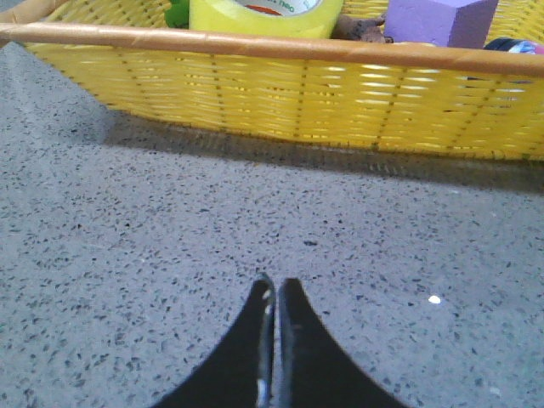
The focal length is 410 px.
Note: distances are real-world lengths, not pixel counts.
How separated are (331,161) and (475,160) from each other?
0.297 ft

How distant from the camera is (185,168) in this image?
24.0 cm

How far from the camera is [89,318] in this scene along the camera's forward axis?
166 mm

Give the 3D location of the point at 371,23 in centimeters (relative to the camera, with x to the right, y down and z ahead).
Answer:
(8.3, -14.8, 36.0)

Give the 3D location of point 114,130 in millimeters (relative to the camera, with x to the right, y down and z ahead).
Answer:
(-101, -41, 263)

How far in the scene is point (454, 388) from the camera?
0.499 feet

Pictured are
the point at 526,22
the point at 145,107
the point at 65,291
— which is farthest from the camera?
the point at 526,22

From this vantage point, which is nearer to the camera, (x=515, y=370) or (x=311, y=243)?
(x=515, y=370)

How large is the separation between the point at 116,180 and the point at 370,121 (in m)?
0.142

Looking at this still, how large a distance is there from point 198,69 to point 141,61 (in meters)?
0.029

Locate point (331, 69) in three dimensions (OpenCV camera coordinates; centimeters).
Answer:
(2.7, -6.0, 19.8)

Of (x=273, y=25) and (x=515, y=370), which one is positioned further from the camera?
(x=273, y=25)

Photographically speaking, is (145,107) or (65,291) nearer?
(65,291)

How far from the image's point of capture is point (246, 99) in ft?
0.744

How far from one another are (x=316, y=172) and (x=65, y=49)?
0.482ft

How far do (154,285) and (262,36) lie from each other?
0.122 meters

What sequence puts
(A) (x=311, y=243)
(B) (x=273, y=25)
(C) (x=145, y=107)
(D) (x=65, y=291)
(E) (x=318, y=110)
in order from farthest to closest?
1. (B) (x=273, y=25)
2. (C) (x=145, y=107)
3. (E) (x=318, y=110)
4. (A) (x=311, y=243)
5. (D) (x=65, y=291)

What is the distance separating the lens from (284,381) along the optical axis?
0.324 feet

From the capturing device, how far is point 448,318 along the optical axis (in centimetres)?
17.3

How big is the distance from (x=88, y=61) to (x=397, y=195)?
180mm

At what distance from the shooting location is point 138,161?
242 mm

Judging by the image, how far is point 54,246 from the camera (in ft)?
0.621

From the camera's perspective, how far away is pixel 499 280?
0.618 ft
